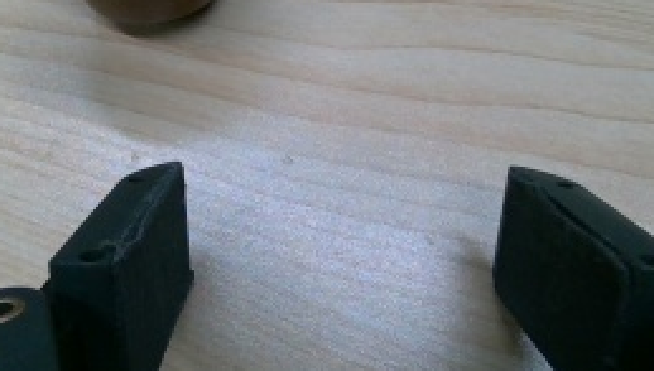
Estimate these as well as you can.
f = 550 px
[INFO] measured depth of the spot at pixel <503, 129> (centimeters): 12.7
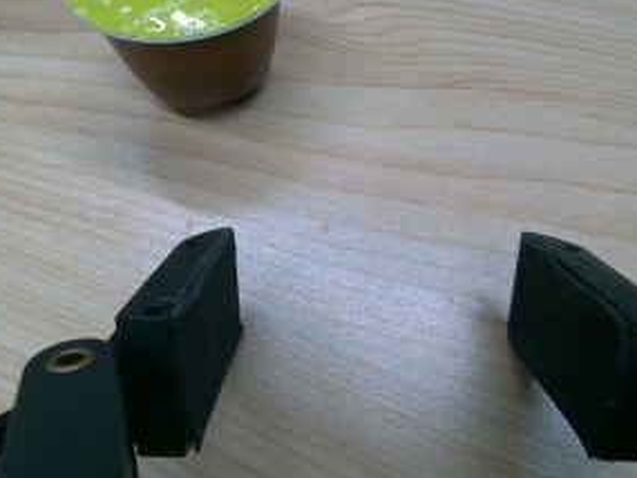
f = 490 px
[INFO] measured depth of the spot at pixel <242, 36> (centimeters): 11.0
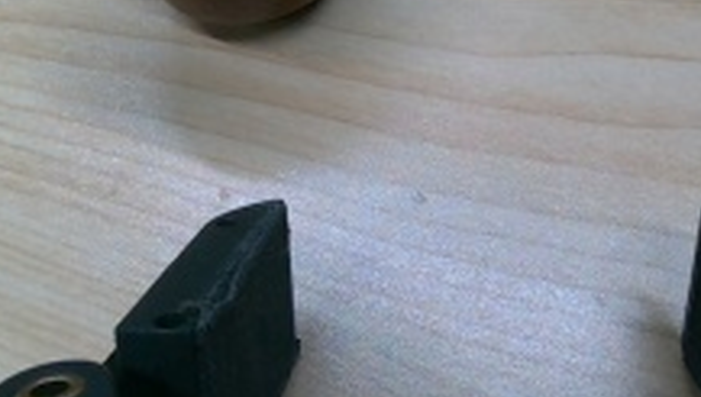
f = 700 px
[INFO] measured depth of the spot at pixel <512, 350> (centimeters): 10.4
